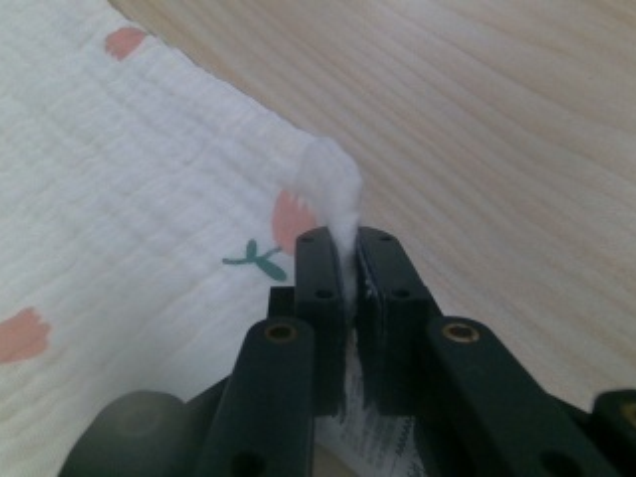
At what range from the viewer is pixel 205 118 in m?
0.140

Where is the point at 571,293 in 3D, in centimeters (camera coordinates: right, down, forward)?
(6.5, 1.4, 11.2)

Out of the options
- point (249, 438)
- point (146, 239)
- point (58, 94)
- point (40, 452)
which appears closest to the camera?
point (249, 438)

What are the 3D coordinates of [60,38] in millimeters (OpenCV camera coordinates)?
(-98, -76, 160)

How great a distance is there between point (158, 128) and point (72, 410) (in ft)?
0.283

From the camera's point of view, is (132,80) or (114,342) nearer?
(114,342)

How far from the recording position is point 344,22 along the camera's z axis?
15.8cm

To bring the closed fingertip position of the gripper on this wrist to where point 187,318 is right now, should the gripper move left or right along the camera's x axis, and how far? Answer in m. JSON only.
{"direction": "left", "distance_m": 0.039}

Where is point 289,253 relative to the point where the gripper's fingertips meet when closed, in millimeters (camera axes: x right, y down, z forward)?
(-13, -2, 4)

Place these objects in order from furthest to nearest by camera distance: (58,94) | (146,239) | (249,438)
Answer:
(58,94) → (146,239) → (249,438)

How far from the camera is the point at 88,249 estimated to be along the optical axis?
12.1 cm

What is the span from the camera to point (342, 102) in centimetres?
14.1

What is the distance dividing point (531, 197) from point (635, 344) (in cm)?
4.4

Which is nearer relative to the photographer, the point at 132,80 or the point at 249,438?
the point at 249,438

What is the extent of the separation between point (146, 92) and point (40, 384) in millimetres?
96

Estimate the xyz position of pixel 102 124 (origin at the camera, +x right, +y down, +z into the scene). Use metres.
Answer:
(-0.072, -0.038, 0.141)

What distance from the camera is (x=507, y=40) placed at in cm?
15.1

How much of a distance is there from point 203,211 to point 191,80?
0.053m

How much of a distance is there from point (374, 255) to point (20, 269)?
10.1cm

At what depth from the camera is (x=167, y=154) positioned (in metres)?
0.134

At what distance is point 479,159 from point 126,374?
114 mm

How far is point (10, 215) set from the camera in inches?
4.99

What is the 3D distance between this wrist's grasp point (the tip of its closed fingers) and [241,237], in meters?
0.029

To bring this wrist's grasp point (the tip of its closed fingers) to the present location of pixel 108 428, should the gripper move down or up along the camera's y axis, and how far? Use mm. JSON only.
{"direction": "down", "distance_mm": 17}

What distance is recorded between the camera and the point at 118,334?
0.110m

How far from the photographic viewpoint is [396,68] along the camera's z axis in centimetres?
14.7

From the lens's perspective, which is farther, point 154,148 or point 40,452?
point 154,148
